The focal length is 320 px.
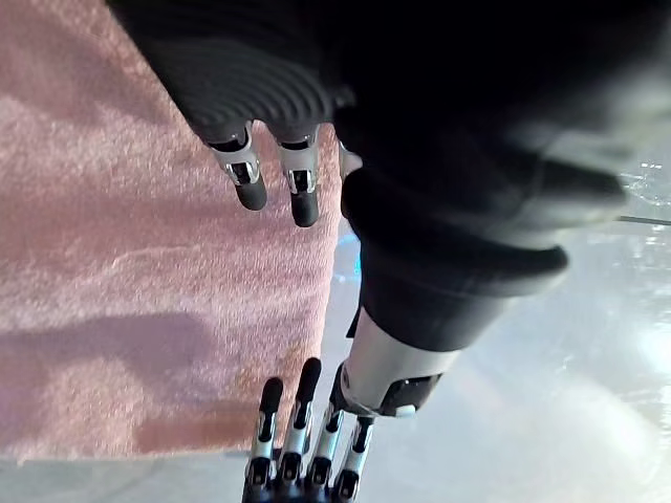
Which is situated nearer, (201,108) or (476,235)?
(476,235)

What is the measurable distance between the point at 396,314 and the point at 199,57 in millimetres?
78

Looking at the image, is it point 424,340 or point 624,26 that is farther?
point 424,340

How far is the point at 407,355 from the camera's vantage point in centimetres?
9.4

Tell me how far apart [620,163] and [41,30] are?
0.891 feet

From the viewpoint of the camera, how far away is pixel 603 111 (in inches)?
1.83

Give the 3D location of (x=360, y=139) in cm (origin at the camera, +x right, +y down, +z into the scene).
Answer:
(0.3, -2.6, 6.6)

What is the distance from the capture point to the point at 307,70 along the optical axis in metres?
0.073

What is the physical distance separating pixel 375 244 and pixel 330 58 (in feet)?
0.128

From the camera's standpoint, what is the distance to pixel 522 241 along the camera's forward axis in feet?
0.203

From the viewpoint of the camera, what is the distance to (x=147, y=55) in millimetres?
77

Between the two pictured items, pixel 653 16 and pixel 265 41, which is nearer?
pixel 653 16

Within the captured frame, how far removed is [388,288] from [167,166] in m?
0.216

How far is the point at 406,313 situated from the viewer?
0.081m

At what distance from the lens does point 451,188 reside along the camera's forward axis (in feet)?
0.193

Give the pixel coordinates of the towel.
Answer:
[127, 263]

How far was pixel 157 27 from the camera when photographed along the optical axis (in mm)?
68

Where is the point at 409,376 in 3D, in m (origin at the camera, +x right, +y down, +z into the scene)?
(0.022, 0.037, 0.104)
